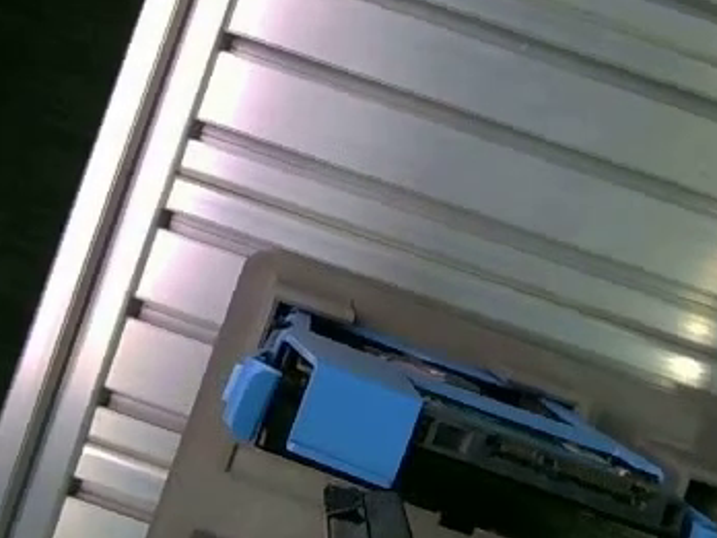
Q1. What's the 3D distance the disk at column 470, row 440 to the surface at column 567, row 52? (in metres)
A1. About 0.211 m, straight-line.

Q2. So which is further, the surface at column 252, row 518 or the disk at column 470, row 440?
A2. Farther: the surface at column 252, row 518

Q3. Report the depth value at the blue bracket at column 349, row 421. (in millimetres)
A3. Somewhere near 189 mm.

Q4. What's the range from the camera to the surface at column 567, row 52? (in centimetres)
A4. I'd estimate 34.6 cm.

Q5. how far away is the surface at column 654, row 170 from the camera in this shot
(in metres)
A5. About 0.350 m from the camera.

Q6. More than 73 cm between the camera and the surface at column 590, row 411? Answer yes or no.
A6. no

